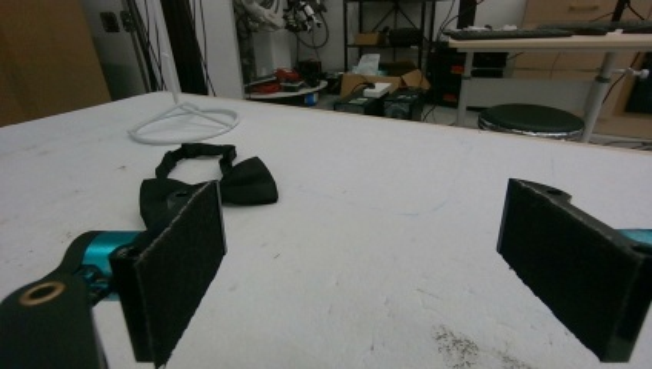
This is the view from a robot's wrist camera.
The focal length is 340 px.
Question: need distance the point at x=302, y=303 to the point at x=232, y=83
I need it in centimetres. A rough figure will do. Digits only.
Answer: 278

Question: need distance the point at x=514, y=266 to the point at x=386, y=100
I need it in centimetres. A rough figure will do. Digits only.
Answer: 178

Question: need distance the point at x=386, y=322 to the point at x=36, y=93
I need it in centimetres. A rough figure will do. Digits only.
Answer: 205

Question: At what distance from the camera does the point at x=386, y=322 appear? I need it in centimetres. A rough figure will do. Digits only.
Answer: 16

